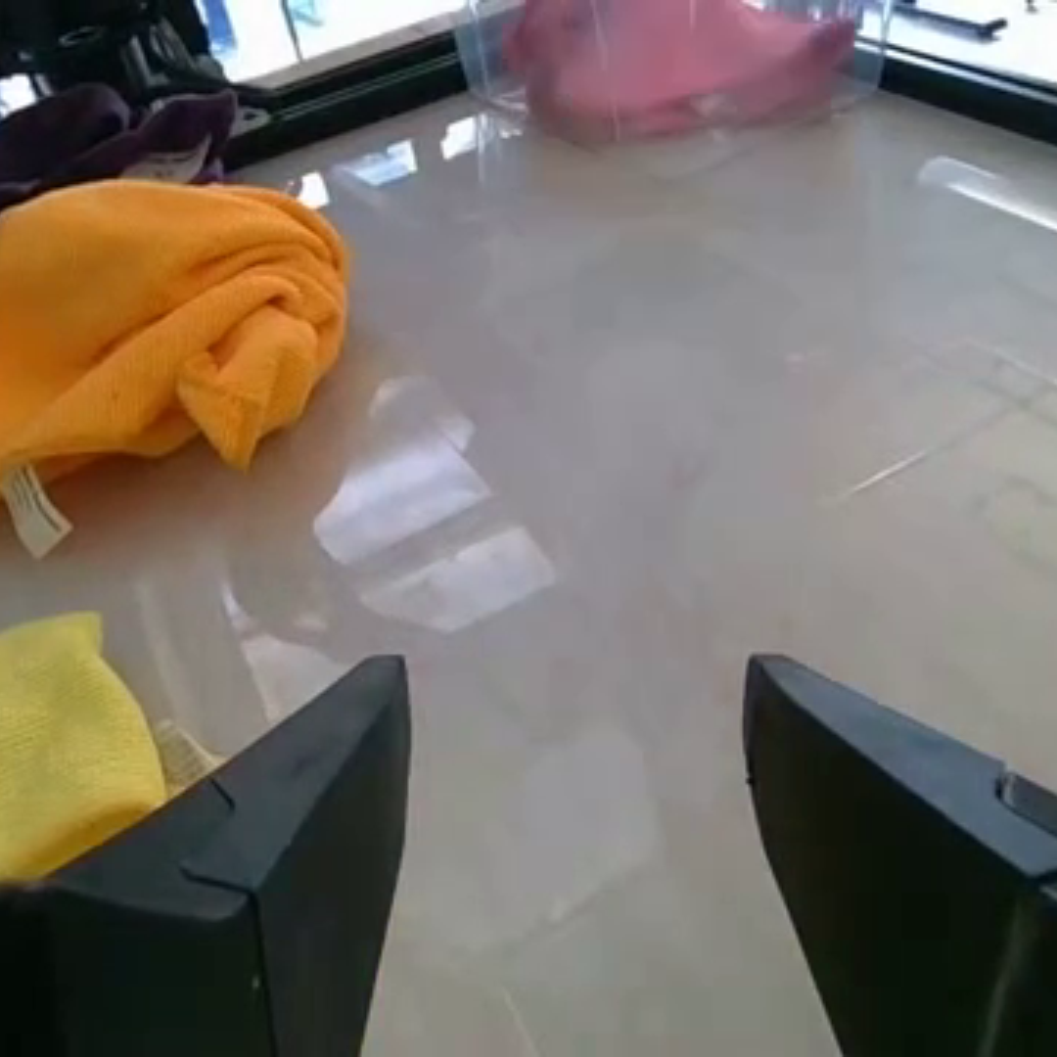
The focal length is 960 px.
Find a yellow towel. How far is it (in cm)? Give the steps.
Pixel: (148, 336)
Edges: (44, 196), (95, 455)
Apparent size = sqrt((95 - 44)^2 + (455 - 196)^2) = 264 px
Physical size ≈ 9.6 cm
Distance = focal length * physical size / apparent size = 960 * 9.6 / 264 = 34.9 cm
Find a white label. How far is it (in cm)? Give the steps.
Pixel: (39, 518)
Edges: (6, 477), (56, 546)
Apparent size = sqrt((56 - 6)^2 + (546 - 477)^2) = 85 px
Physical size ≈ 3.0 cm
Distance = focal length * physical size / apparent size = 960 * 3.0 / 85 = 33.9 cm
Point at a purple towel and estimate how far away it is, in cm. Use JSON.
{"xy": [71, 142], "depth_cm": 46.7}
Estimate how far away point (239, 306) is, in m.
0.345
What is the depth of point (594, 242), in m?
0.432
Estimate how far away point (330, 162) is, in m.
0.561
